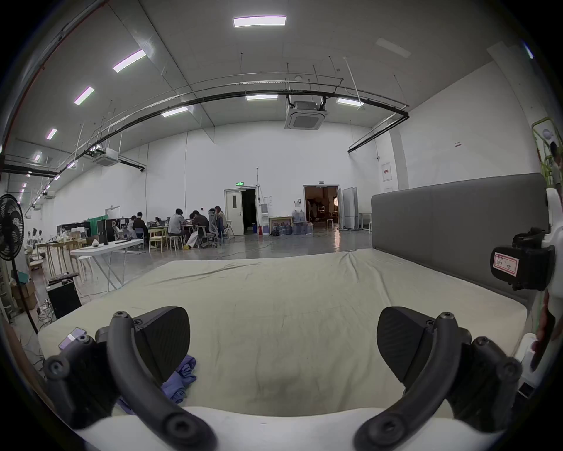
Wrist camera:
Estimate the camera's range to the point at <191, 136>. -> about 661cm
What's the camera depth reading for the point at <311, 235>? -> about 619cm
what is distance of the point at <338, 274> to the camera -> about 92cm
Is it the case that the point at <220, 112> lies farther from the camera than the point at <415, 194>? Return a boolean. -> true
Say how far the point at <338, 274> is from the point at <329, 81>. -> about 592cm
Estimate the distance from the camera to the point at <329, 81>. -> about 393cm
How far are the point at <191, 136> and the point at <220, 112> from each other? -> about 208cm
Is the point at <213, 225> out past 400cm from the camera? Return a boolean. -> true
